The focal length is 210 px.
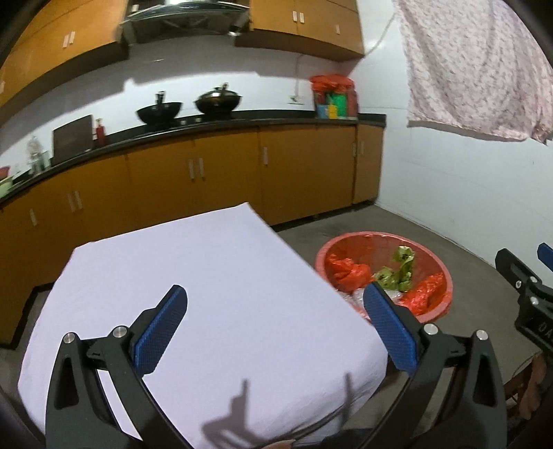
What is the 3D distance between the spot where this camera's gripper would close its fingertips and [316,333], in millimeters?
161

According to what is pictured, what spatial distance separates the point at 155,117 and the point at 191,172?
1.473ft

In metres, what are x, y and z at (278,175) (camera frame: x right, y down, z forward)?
(0.016, -0.304, 1.311)

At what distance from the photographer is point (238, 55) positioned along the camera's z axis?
1.320 m

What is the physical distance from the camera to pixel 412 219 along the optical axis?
5.062 feet

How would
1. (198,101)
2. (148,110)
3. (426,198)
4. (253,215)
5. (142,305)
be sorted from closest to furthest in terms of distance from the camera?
1. (142,305)
2. (253,215)
3. (148,110)
4. (198,101)
5. (426,198)

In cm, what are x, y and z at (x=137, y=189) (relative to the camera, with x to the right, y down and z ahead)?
(-73.9, -18.7, 95.0)

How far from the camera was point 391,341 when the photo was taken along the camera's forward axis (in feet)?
0.248

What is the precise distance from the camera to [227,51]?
126.6cm

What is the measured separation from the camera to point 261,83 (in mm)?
1510

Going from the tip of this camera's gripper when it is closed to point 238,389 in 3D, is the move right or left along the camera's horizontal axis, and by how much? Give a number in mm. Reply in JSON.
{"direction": "left", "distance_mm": 41}

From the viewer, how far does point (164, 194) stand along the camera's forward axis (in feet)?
3.396

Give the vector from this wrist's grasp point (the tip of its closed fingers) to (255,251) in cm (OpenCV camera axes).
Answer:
(-4.0, 1.9, 28.6)

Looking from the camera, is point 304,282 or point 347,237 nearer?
point 304,282

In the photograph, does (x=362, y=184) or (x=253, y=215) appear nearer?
(x=253, y=215)

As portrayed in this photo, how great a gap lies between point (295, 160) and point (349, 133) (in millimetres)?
518

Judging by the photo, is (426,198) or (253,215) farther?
(426,198)

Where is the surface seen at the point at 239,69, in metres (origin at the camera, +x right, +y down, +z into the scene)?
(-0.298, -1.267, 1.381)

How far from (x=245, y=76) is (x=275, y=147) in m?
0.816

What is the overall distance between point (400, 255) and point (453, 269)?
107.9 cm

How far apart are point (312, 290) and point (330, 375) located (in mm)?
138

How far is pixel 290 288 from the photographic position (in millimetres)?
319

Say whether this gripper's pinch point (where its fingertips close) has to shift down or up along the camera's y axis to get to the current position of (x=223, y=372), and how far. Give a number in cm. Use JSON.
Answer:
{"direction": "down", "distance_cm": 13.5}

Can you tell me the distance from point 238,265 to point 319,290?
15.6cm

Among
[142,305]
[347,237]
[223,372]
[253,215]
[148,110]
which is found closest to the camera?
[223,372]

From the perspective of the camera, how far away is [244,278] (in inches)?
13.77

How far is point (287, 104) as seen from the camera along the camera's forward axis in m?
1.688
